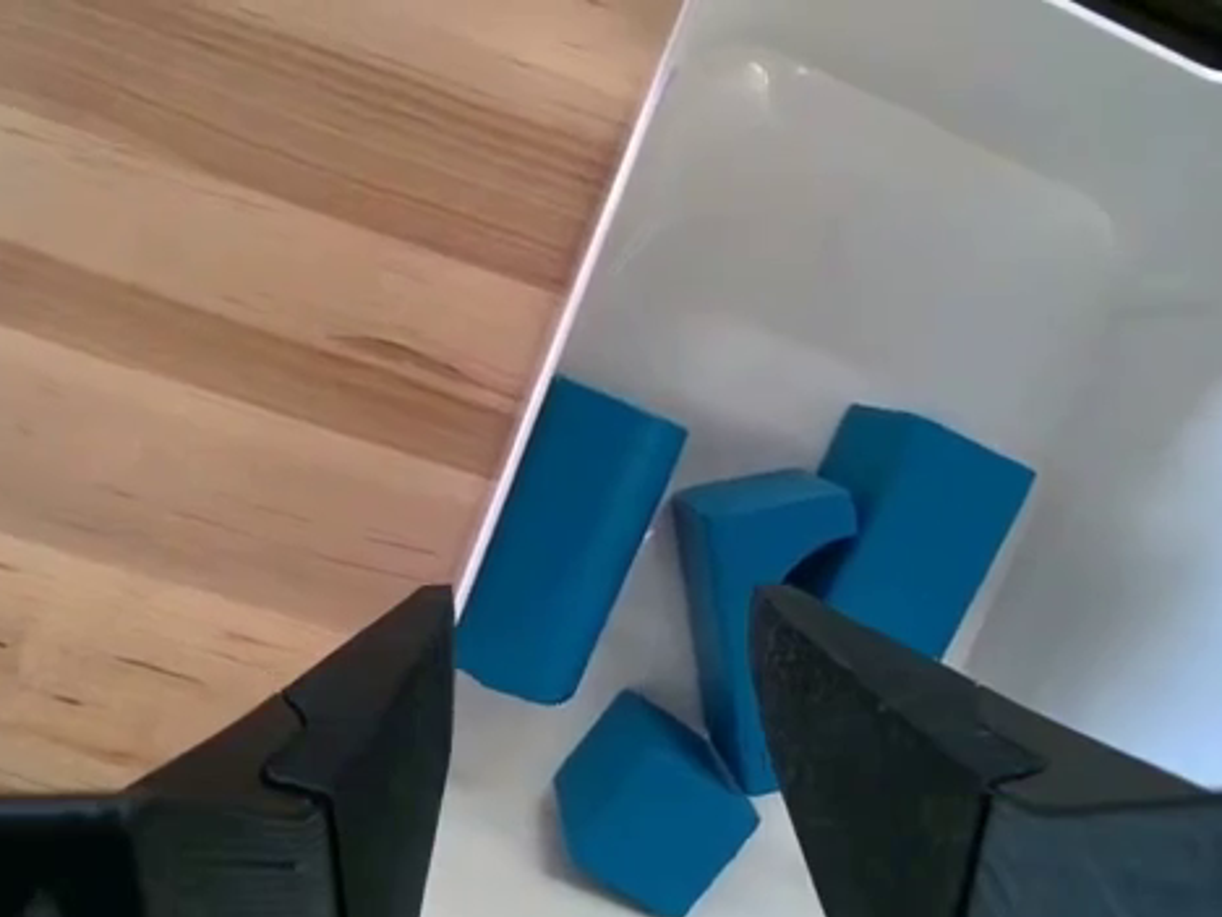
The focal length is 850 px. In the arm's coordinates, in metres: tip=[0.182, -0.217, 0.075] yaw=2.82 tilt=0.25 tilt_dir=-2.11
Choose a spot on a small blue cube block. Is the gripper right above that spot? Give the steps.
Small blue cube block: at (656, 813)
Where the gripper would land: (573, 535)
Gap right in the image ≈ 0.018 m
Gap up in the image ≈ -0.059 m
Image right, in the arm's axes = (cos(yaw), sin(yaw)) = (cos(2.82), sin(2.82)) = (-0.949, 0.316)
Image up, in the arm's axes = (-sin(yaw), cos(yaw)) = (-0.316, -0.949)
Move = gap right · image right + gap up · image up = 0.018 · (-0.949, 0.316) + (-0.059) · (-0.316, -0.949) = (0.002, 0.062) m
New position = tip + move = (0.182, -0.217) + (0.002, 0.062) = (0.184, -0.155) m
Distance to move = √(0.002² + 0.062²) = 0.062 m
Lined up (within 0.02 m)? 0.062 ≥ 0.02, so no
